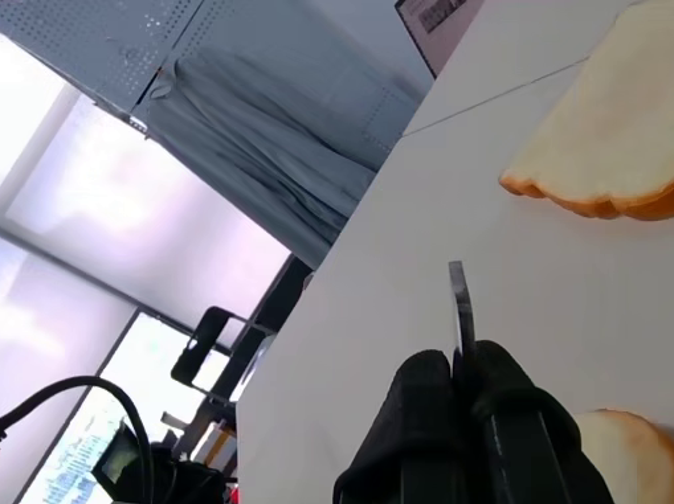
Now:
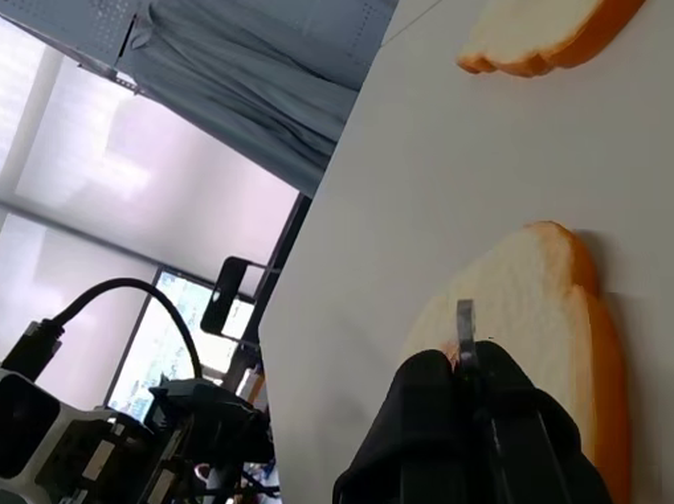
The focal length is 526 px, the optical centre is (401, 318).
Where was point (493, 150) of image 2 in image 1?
[542, 288]
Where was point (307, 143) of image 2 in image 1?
[311, 210]
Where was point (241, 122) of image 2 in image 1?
[247, 181]
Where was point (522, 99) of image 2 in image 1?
[580, 240]
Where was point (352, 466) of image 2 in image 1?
on the gripper
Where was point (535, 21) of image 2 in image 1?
[605, 163]
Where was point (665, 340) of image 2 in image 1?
out of view
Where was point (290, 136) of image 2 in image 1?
[294, 201]
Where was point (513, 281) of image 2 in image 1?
hidden
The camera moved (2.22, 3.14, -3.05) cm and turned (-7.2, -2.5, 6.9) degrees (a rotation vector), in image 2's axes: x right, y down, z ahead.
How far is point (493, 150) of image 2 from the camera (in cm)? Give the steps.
Match in image 1: (542, 288)
Lens distortion: small
With the camera's turn undone = (542, 288) rotated by (7.2, 2.5, -6.9) degrees = (561, 201)
Parallax in x = 561 - 493 = 68 px
Pixels from centre = 561 - 401 = 160 px
Depth = (focal length * move right - pixels from centre * move ahead) / parallax = (526 * 2.22 - 160 * (-3.05)) / 68 = (1167.72 - (-488)) / 68 = 1655.72 / 68 = 24.3 cm
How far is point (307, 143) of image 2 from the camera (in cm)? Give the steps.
Match in image 1: (311, 210)
Lens distortion: small
With the camera's turn undone = (311, 210) rotated by (7.2, 2.5, -6.9) degrees = (315, 151)
Parallax in x = 315 - 307 = 8 px, too small to triangulate
Depth by eye ≈ 128.0 cm
